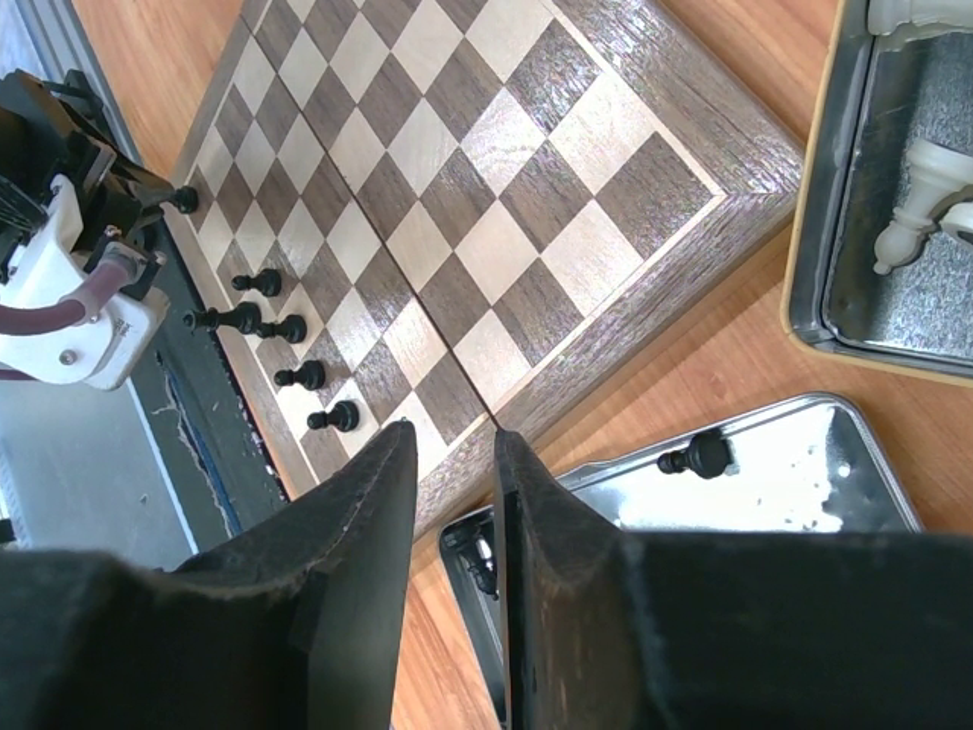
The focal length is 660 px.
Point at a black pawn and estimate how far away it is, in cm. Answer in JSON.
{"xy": [344, 417], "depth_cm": 31.6}
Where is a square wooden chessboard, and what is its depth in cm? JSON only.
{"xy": [500, 171], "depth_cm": 25.4}
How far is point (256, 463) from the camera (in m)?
0.425
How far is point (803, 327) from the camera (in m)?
0.174
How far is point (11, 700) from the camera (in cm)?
3.0
